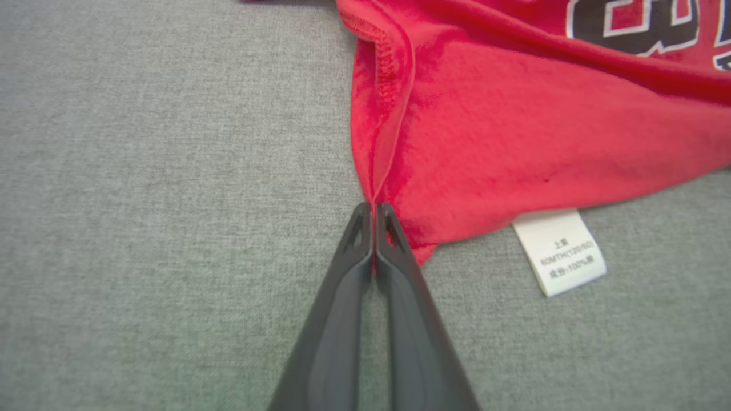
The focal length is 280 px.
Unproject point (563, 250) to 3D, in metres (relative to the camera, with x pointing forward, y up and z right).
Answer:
(0.102, -0.021, 0.074)

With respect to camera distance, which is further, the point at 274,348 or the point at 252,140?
the point at 252,140

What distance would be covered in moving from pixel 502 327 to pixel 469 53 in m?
0.120

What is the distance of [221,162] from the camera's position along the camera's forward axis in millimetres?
110

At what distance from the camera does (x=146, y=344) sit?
0.280ft

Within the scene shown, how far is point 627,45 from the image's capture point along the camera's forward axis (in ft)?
0.445

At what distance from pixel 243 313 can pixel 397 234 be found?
5.7 cm

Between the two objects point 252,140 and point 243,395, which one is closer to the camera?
point 243,395

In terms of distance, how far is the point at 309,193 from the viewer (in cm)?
10.7

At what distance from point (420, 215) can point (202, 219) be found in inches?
3.15

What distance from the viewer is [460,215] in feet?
0.336

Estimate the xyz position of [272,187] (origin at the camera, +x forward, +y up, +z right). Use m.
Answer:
(0.107, 0.003, -0.036)

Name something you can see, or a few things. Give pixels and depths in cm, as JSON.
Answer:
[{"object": "white care label", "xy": [559, 251], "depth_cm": 10.1}]

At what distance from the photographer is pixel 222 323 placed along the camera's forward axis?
0.291 ft

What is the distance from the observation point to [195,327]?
8.8cm

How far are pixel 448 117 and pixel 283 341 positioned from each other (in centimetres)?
10.7

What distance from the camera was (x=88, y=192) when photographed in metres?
0.103
